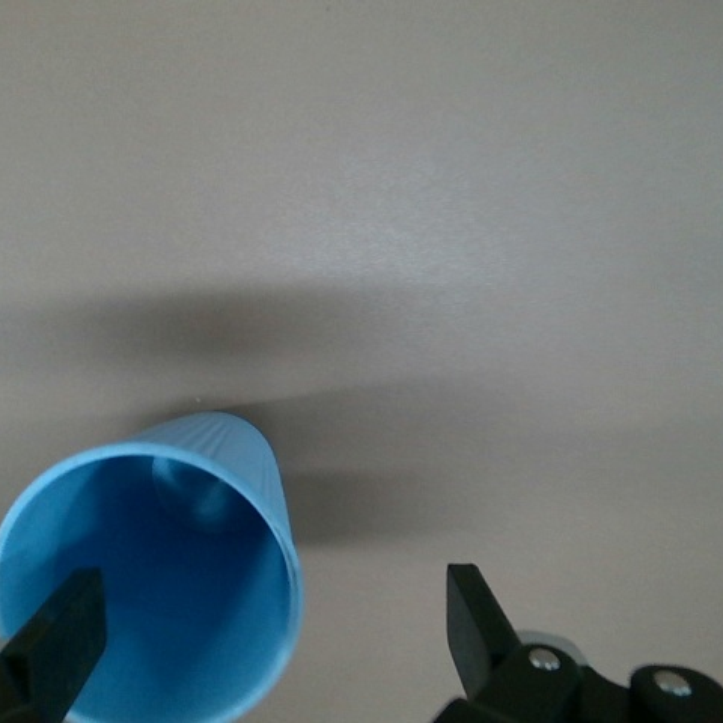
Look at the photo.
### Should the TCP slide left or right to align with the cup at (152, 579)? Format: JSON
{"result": "left"}

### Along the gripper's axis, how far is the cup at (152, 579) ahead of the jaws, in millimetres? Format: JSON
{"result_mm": 52}

